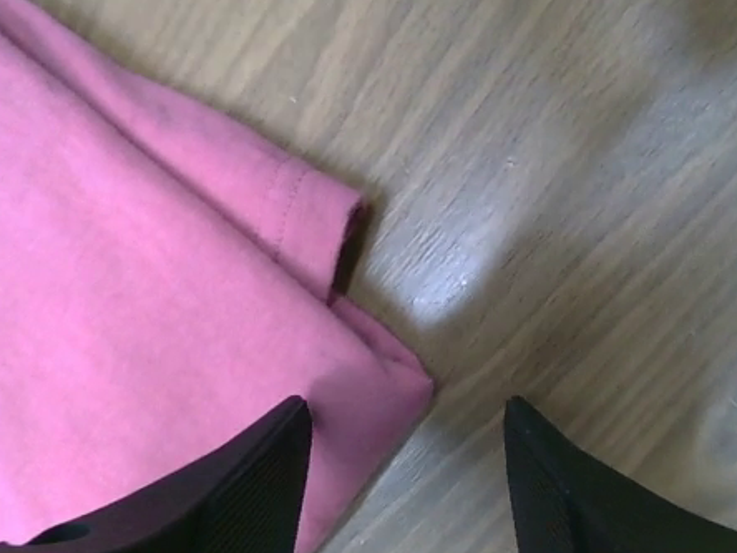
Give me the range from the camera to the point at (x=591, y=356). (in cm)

14.0 centimeters

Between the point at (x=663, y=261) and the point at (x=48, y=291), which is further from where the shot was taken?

the point at (x=48, y=291)

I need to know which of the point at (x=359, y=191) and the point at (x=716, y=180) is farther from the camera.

the point at (x=359, y=191)

